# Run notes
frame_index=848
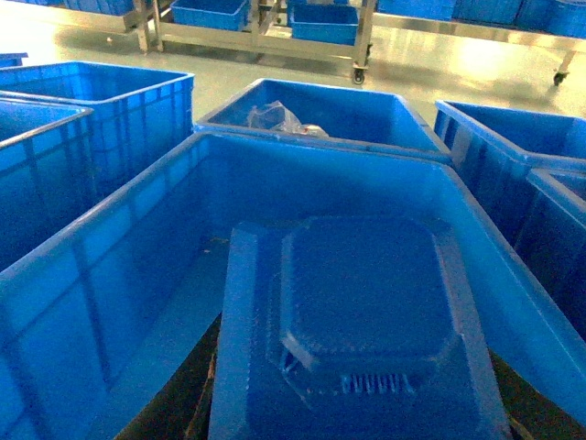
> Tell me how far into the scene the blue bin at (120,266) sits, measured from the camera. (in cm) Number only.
29.6
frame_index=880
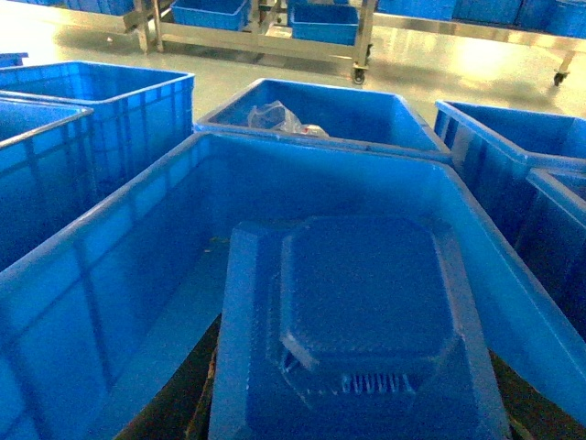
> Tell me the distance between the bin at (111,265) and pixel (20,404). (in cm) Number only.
10.4
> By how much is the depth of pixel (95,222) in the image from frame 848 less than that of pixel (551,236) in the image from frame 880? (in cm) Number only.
16.1
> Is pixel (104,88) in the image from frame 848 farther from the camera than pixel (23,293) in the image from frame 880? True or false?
True.
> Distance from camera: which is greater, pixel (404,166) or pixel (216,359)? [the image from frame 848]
pixel (404,166)
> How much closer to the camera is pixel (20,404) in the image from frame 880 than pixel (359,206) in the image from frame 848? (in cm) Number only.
29.1
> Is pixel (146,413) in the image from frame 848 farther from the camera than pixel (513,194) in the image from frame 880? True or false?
False.
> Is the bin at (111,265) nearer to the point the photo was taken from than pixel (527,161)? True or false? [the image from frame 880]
True.
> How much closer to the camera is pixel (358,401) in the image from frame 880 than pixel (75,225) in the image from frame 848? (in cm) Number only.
18.6
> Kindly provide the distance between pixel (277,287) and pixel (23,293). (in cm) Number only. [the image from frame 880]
20.2
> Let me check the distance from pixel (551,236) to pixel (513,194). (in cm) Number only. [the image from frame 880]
10.5
